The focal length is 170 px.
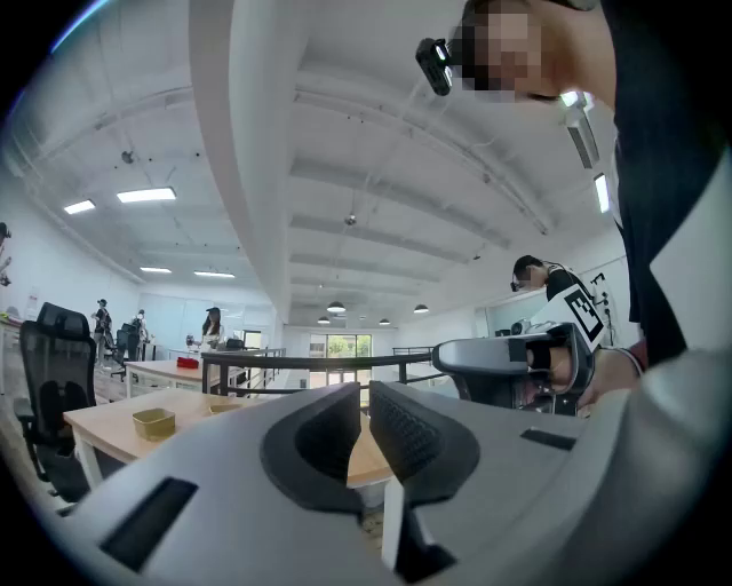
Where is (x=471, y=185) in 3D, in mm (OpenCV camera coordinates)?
(1927, -1935, 2470)

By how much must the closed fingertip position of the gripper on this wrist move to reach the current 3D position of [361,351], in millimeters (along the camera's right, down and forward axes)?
(-49, 2028, 5993)

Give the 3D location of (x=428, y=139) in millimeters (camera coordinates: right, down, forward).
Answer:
(776, -1859, 1571)

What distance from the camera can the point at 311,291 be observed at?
605.4 centimetres

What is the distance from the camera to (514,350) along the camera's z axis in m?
0.113

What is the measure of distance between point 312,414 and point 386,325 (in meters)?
6.733

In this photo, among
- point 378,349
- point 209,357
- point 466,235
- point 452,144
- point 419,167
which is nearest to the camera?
point 209,357

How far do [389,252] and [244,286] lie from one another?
4543 mm

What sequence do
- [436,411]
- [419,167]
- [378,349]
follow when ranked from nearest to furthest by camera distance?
[436,411]
[419,167]
[378,349]

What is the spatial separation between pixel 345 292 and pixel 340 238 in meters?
2.640

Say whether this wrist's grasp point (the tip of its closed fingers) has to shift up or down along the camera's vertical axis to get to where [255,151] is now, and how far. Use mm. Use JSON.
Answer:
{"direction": "up", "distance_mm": 1206}

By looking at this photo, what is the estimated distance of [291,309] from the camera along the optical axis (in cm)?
665.6

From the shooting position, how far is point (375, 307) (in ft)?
22.890

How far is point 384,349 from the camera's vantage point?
6.282 m

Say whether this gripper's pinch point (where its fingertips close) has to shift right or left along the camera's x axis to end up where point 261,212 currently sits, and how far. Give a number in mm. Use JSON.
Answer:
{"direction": "left", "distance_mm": 1129}

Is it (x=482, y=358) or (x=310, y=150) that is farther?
(x=310, y=150)

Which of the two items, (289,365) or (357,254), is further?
(357,254)

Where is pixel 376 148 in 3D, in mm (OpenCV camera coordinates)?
(197, -2106, 2036)

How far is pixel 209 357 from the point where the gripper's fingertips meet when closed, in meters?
1.396

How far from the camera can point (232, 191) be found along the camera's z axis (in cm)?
102.2

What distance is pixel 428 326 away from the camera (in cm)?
611.0

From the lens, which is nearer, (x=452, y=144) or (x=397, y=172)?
(x=452, y=144)

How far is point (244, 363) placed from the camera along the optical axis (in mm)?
1004

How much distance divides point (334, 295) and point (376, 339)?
7.486 ft

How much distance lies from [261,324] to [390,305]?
15.871ft

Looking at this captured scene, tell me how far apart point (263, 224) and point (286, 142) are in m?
1.130

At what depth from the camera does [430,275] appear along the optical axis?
5.888 meters
